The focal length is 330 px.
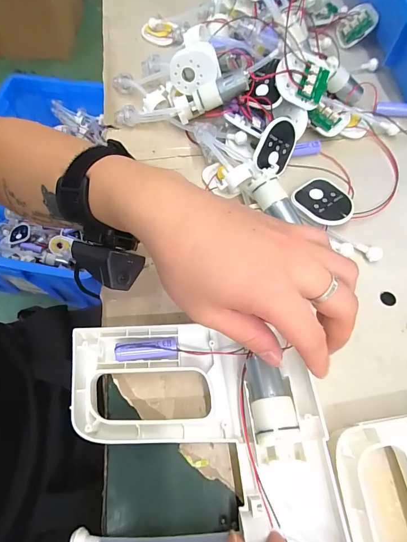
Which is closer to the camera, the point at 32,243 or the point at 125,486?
the point at 125,486

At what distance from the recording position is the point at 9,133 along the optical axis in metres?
0.276

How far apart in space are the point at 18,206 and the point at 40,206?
29 mm

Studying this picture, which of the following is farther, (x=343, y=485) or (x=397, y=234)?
(x=397, y=234)

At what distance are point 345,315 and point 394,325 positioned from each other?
0.142 m

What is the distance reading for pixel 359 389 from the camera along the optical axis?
0.929 ft

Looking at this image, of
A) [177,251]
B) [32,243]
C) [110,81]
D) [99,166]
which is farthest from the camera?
[32,243]

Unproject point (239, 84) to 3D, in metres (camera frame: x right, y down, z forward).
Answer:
(0.037, -0.199, 0.353)

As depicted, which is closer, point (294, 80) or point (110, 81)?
point (294, 80)

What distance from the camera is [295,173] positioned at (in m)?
0.382

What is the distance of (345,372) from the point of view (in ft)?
0.943

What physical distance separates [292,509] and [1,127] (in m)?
0.380

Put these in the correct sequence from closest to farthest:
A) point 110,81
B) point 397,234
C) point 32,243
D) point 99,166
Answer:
point 99,166, point 397,234, point 110,81, point 32,243

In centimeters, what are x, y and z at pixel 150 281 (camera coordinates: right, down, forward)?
(-5.2, 0.9, 32.1)

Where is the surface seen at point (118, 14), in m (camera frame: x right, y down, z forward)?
(-0.146, -0.439, 0.548)

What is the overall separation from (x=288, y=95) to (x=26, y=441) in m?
0.443

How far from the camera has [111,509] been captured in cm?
24.4

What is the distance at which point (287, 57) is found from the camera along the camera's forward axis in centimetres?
34.4

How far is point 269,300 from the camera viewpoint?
0.173m

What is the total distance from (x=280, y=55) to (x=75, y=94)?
723mm

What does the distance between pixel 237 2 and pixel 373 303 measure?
37.4 cm

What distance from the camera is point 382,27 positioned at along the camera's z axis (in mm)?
443

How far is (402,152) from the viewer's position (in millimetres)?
395
